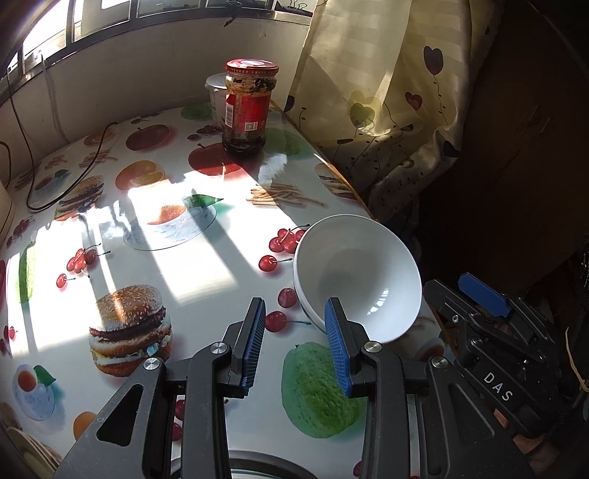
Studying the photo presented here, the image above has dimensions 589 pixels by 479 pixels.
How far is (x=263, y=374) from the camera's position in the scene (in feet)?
0.536

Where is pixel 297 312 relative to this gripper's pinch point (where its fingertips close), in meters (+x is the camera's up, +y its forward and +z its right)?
(-0.025, 0.068, 0.004)

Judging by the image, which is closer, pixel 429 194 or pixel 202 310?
pixel 202 310

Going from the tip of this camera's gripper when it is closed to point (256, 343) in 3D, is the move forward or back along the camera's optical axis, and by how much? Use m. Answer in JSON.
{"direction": "back", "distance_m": 0.040}

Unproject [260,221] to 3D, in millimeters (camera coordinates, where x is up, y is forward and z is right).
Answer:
(28, 245, -36)

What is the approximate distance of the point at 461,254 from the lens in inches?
27.89

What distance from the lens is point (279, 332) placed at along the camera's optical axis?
18.6cm

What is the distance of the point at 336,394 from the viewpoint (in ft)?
0.537

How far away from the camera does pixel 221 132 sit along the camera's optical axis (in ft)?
1.085

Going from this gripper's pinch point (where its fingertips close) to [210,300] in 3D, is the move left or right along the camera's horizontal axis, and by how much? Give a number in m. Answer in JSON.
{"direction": "left", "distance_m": 0.073}

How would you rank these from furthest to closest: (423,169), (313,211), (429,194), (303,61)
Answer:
(429,194), (423,169), (303,61), (313,211)

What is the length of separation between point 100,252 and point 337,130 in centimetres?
45.1

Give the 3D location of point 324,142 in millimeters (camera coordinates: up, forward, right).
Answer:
(224, 443, 67)

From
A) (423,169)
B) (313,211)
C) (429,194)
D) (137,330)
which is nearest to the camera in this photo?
(137,330)

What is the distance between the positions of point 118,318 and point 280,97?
0.539 metres

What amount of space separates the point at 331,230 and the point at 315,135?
33.2cm

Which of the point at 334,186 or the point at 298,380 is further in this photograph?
the point at 334,186

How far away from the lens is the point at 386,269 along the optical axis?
195 mm

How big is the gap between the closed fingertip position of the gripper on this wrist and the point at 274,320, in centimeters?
6.9

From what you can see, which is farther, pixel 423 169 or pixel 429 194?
pixel 429 194

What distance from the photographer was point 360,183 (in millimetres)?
457

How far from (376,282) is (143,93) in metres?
0.526

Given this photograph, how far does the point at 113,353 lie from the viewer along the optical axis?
13.6 cm

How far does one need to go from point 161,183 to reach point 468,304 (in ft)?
1.103

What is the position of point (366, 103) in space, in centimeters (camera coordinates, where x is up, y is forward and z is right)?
(26.4, 34.0, 13.6)

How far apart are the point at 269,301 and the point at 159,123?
0.383 meters

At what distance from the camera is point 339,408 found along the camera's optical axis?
156mm
